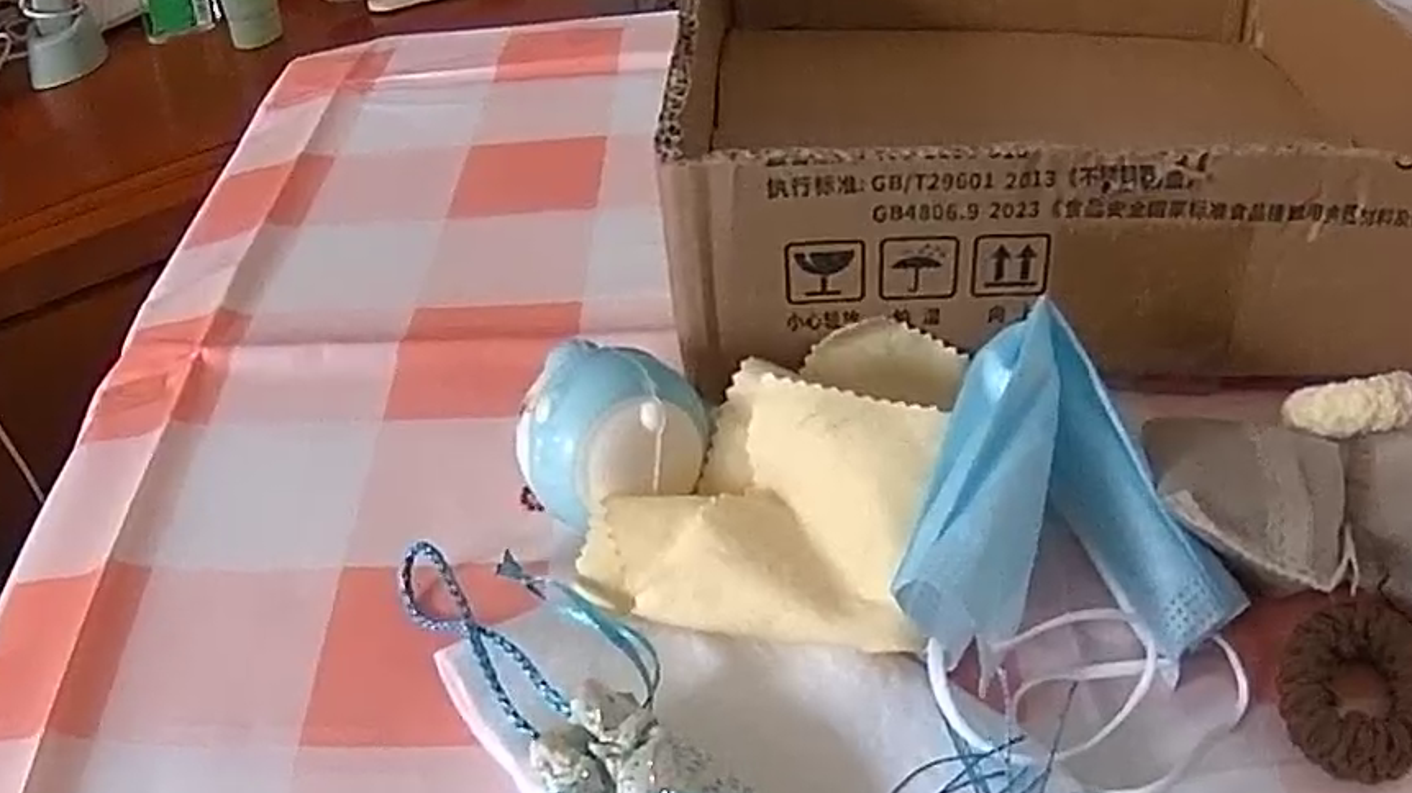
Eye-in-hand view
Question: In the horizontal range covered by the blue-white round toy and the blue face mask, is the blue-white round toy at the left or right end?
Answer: left

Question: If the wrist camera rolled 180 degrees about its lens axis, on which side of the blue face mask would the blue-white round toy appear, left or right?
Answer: right

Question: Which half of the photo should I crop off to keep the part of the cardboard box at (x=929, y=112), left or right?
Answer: left

